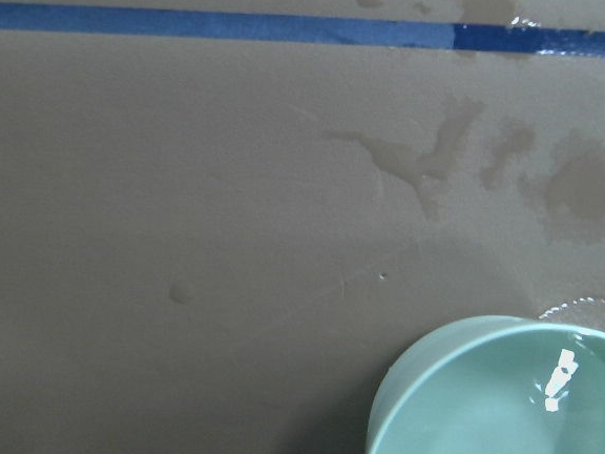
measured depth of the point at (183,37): 0.18 meters.
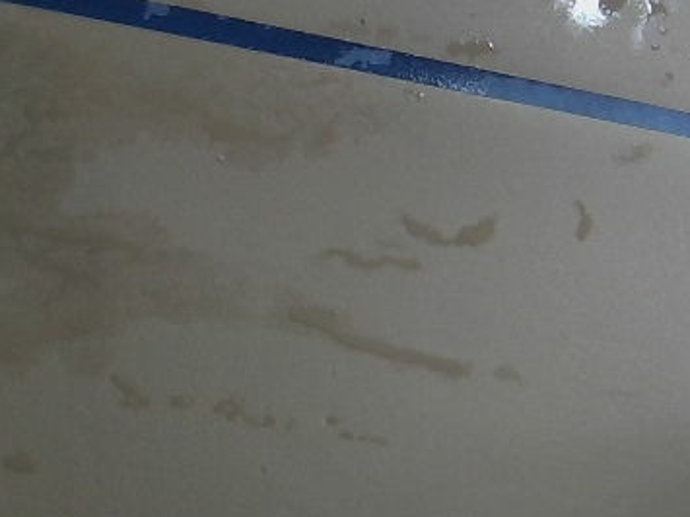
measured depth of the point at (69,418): 0.31 meters.
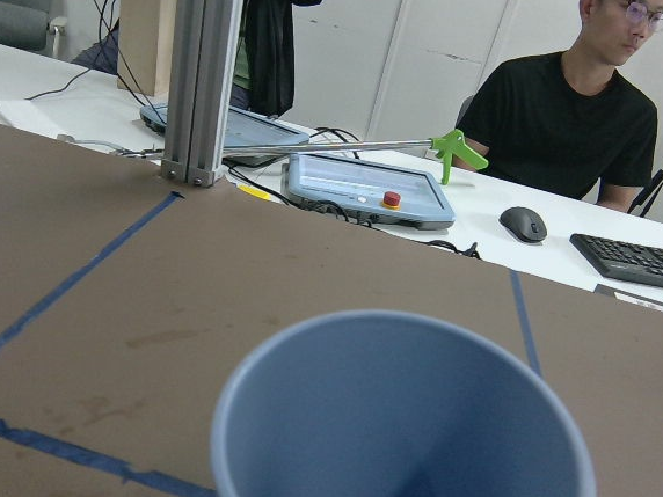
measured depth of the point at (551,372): 0.48 meters.
